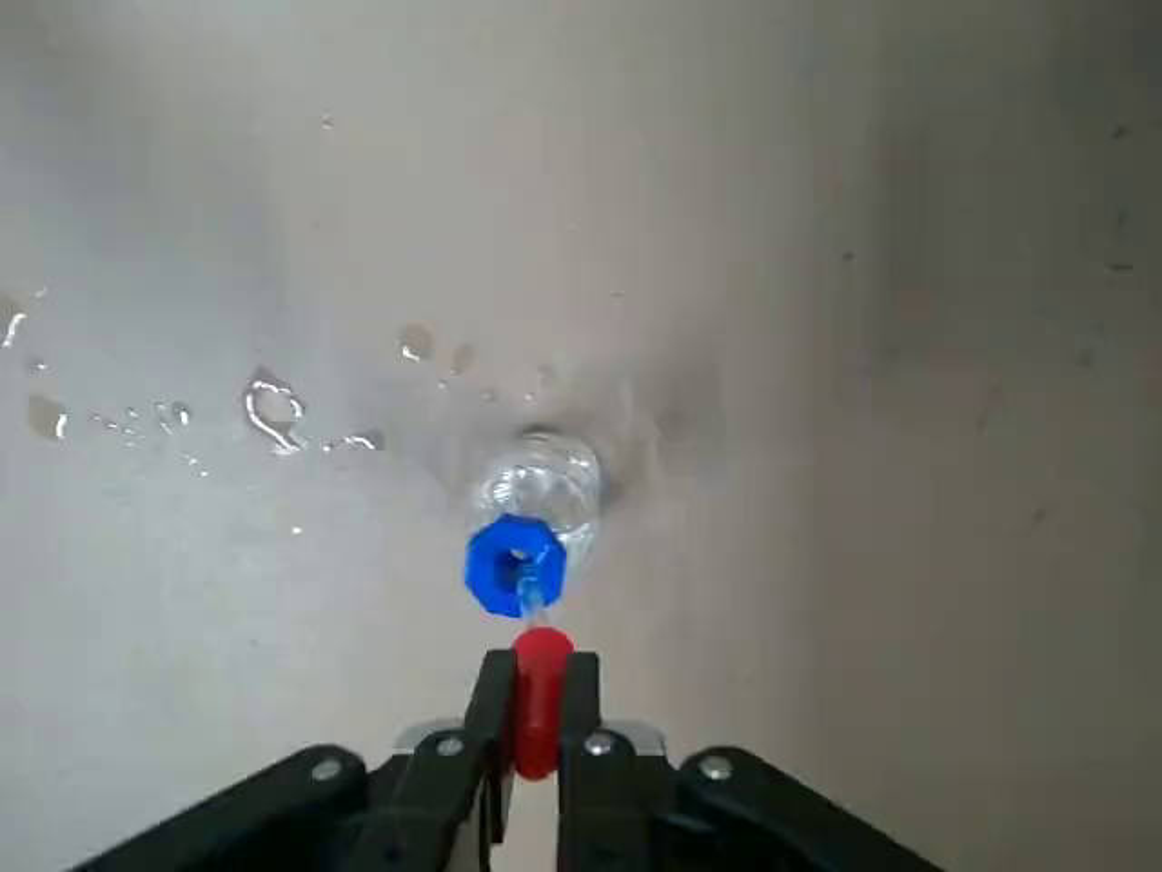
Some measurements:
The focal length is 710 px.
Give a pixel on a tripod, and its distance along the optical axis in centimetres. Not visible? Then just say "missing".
missing
